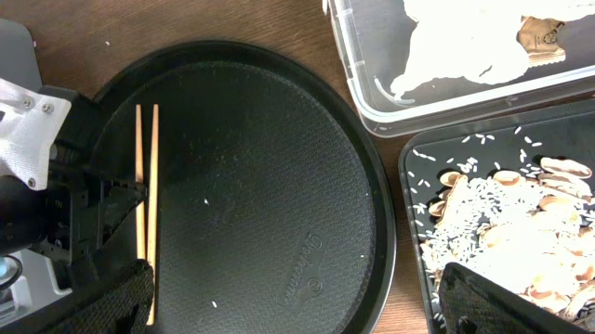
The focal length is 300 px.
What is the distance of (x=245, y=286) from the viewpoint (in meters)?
0.304

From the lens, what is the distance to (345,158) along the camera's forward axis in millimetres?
273

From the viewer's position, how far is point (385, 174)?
9.77 inches

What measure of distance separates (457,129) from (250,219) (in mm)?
204

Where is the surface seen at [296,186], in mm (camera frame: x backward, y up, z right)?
(-286, -19, 1)

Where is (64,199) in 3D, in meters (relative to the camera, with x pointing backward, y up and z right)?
(-0.219, -0.025, -0.169)

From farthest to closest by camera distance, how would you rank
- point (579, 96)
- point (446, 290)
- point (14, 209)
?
point (579, 96) → point (14, 209) → point (446, 290)

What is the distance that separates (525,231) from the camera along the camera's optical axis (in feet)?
0.787

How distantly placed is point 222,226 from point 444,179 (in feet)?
0.699

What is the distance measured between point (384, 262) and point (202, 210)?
184 mm

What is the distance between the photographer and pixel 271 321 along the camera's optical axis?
0.979ft

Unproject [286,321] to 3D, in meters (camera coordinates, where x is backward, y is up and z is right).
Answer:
(-0.294, -0.152, -0.008)

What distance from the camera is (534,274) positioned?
23.9 centimetres

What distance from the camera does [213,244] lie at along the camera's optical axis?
0.311 m

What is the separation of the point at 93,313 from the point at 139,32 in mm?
335

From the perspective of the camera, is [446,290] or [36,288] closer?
[446,290]

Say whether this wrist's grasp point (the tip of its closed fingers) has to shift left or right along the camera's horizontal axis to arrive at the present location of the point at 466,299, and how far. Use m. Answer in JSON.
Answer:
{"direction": "right", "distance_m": 0.046}

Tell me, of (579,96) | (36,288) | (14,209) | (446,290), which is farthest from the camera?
(36,288)

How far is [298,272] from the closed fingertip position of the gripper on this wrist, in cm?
20.5

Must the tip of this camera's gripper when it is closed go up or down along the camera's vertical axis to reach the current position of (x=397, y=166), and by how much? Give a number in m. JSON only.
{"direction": "up", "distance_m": 0.035}

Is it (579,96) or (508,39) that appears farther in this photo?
(579,96)

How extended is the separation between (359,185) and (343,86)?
0.296 ft

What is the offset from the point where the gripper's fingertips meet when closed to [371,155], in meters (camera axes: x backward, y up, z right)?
(-0.155, 0.044, 0.063)

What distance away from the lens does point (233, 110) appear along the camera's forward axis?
0.298 metres

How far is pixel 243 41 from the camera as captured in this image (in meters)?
0.296

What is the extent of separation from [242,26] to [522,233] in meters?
0.308
